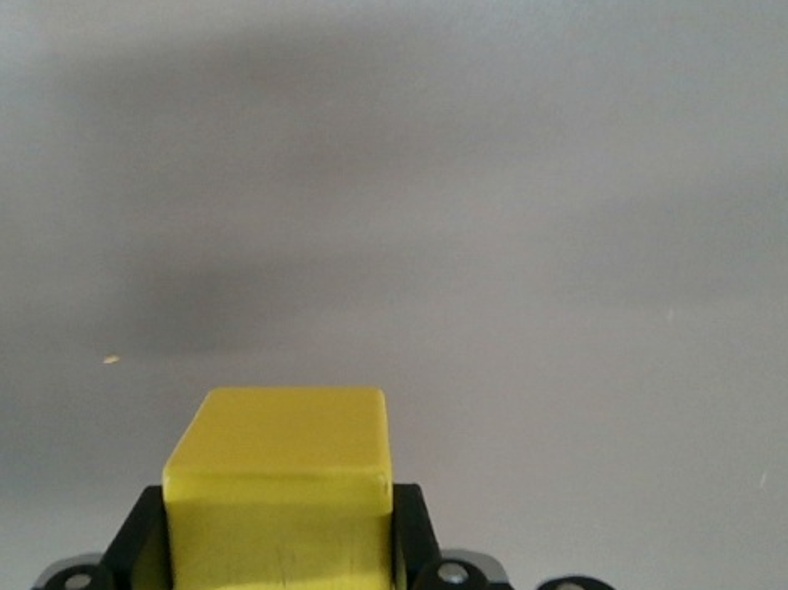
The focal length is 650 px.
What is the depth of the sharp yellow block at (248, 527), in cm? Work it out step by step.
Physical size: about 4.8 cm
Edges: (167, 527), (392, 527)
Apparent size = 392 - 167 = 225 px
Depth = focal length * physical size / apparent size = 650 * 4.8 / 225 = 13.9 cm
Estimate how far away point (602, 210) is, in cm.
32.4
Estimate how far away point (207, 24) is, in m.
0.305
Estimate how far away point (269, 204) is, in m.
0.337
